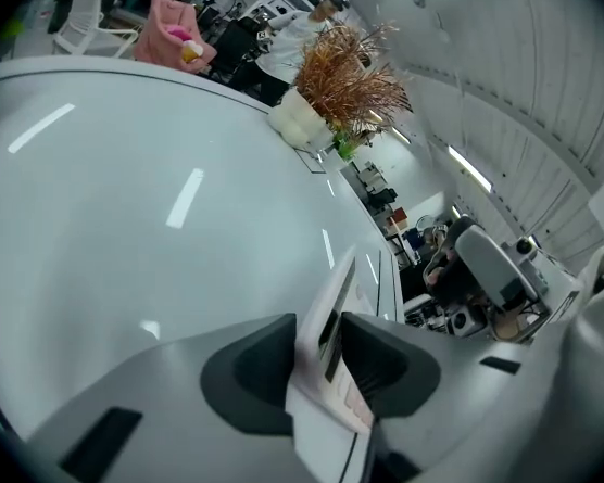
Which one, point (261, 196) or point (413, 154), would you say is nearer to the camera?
point (261, 196)

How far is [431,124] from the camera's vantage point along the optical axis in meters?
2.742

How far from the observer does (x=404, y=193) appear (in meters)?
4.401

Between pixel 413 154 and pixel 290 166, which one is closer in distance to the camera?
pixel 290 166

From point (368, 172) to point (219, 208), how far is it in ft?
19.958

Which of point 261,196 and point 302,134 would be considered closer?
point 261,196

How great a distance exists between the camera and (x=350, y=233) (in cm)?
32.3

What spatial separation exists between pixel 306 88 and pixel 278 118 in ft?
0.242

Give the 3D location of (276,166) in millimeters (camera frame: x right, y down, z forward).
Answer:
(-38, -108, 223)

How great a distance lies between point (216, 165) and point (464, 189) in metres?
5.586

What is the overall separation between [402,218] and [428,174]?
66.07 inches

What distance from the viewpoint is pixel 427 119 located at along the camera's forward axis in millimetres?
2728

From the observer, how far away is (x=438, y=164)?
12.148 feet

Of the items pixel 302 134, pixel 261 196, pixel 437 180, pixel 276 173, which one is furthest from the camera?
pixel 437 180

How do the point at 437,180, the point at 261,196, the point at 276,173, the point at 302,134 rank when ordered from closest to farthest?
the point at 261,196, the point at 276,173, the point at 302,134, the point at 437,180

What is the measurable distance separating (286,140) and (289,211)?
0.185m

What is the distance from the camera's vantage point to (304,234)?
0.654 ft

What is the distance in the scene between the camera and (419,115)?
8.816 feet

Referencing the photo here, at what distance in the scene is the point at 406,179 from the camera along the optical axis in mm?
4363

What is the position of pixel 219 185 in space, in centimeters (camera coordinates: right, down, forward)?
(-7.3, -5.0, 13.5)

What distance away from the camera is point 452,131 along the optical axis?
7.139ft

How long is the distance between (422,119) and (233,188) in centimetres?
486.2

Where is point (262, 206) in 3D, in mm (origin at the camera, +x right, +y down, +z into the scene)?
(-41, -36, 165)
